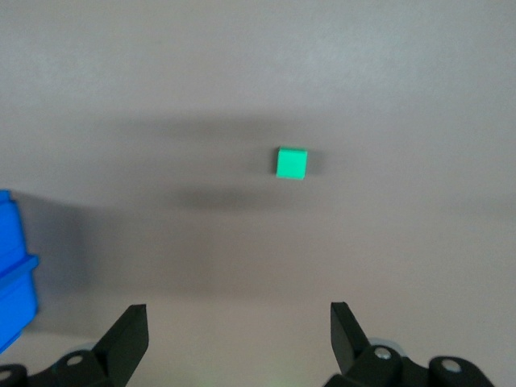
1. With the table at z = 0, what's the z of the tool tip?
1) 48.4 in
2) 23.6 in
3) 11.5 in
3
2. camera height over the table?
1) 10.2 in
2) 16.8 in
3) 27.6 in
2
